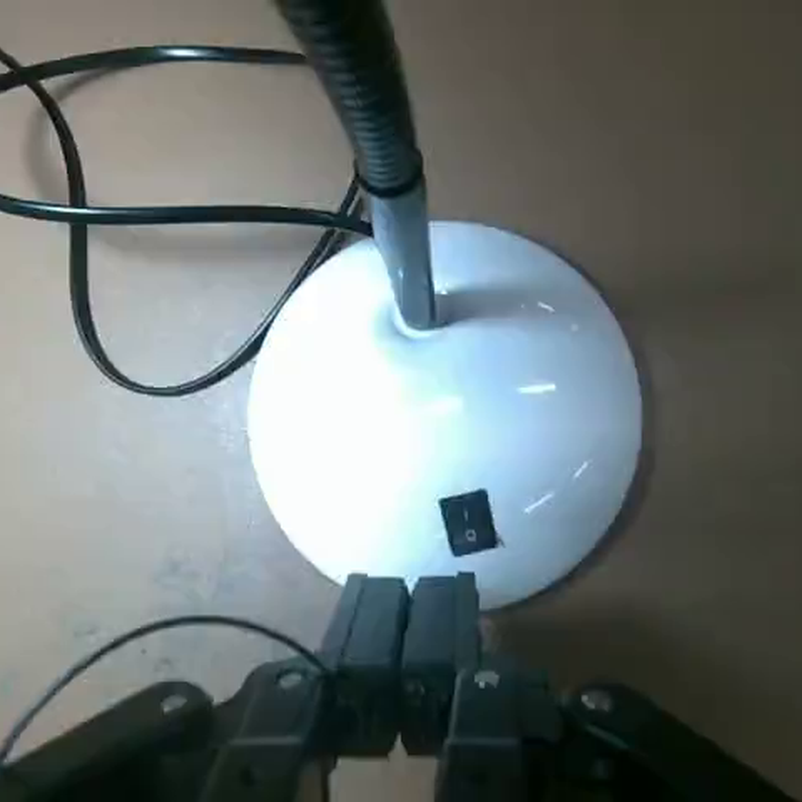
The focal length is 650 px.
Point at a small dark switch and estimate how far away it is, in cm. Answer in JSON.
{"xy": [468, 523], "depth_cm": 21.1}
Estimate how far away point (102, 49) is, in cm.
25.0
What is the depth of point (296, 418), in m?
0.228
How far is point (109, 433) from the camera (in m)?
0.238
